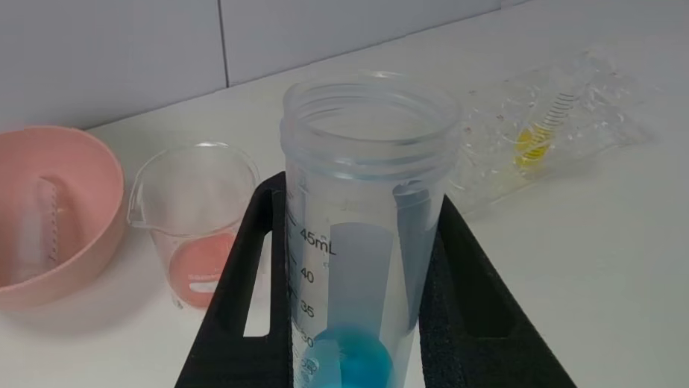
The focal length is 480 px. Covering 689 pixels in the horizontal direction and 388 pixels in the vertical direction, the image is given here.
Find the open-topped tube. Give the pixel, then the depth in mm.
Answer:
(356,372), 105 mm

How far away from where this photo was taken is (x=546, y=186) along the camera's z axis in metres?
0.481

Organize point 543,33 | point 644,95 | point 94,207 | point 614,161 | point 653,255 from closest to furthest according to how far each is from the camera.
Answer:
1. point 94,207
2. point 653,255
3. point 614,161
4. point 644,95
5. point 543,33

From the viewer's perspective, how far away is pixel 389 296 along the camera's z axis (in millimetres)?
99

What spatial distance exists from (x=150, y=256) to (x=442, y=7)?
18.33 inches

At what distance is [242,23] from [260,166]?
14.7 centimetres

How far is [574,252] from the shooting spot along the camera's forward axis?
43.5cm

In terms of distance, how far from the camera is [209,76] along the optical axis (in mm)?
504

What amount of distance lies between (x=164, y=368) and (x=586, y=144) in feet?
1.511

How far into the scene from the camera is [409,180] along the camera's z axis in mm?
89

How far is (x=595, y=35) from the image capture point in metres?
0.654

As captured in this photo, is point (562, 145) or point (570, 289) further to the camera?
point (562, 145)

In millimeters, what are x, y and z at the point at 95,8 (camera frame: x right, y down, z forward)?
(-209, -155, 388)

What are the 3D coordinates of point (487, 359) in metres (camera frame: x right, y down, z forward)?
(0.021, 0.025, 0.074)

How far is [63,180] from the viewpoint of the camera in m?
0.384

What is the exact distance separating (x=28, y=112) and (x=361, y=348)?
445mm

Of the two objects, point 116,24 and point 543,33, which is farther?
point 543,33

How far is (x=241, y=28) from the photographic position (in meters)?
0.484
